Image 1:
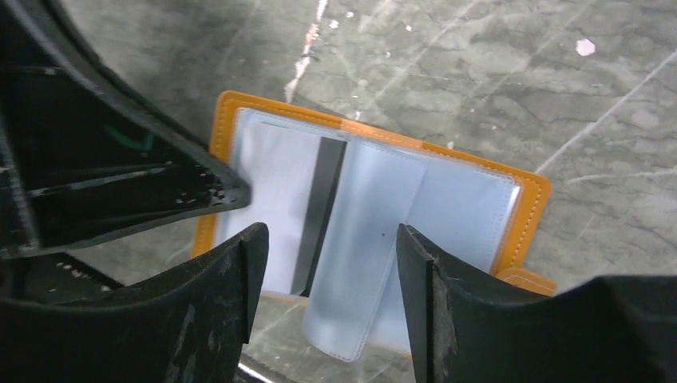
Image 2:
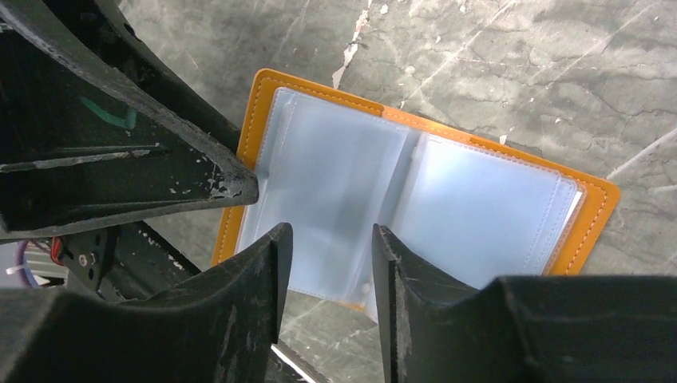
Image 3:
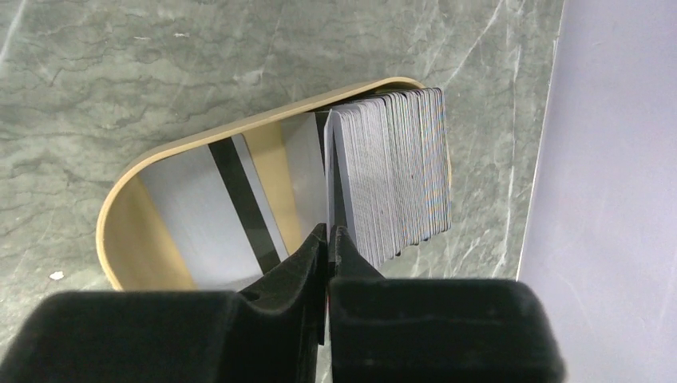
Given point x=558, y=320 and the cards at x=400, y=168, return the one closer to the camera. cards at x=400, y=168
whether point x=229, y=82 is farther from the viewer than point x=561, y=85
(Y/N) N
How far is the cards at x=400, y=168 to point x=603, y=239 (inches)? 12.0
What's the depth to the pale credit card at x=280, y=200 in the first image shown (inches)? 6.7
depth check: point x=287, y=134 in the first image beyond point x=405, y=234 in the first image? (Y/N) Y
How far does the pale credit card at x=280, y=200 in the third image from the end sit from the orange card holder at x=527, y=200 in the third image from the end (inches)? 4.6
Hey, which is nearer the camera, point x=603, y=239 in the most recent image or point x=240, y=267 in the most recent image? point x=240, y=267 in the most recent image
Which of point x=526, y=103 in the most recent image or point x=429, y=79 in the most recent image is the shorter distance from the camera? point x=429, y=79 in the most recent image
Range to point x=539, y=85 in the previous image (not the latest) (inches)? 5.4
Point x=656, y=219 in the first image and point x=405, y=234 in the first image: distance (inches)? 4.6
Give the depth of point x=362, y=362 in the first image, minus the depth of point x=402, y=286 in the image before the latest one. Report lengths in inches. 4.5
